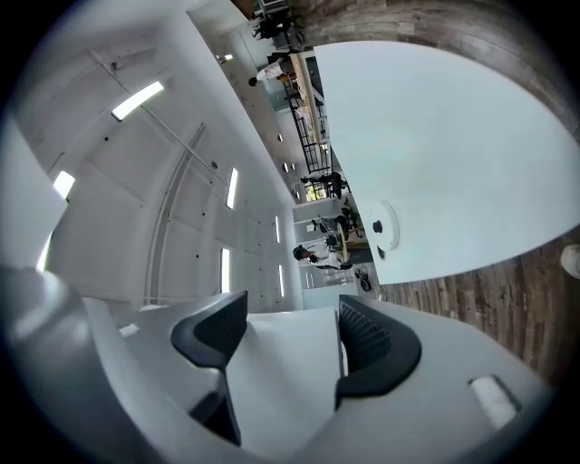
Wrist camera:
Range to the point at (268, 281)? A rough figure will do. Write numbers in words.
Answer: Five hundred thirty-one centimetres
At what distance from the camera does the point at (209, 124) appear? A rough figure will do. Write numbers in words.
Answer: Two hundred seventy centimetres
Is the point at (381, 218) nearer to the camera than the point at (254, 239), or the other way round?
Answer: The point at (381, 218)
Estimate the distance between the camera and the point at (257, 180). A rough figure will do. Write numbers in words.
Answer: Four hundred ninety-five centimetres
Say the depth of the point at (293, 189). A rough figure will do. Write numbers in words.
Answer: Five hundred ninety-five centimetres
